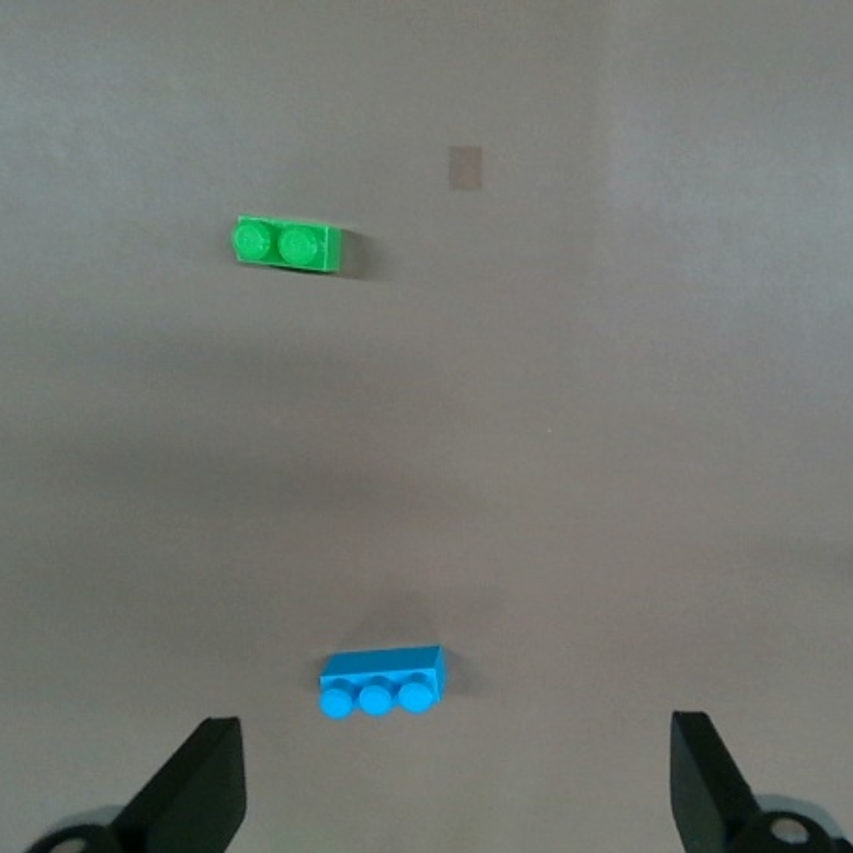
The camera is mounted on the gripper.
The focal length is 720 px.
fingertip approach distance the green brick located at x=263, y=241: 33.8 cm
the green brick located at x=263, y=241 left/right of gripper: Left
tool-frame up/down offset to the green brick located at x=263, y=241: 17.8 cm up
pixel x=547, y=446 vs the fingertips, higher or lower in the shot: Higher
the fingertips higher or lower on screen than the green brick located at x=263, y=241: Lower
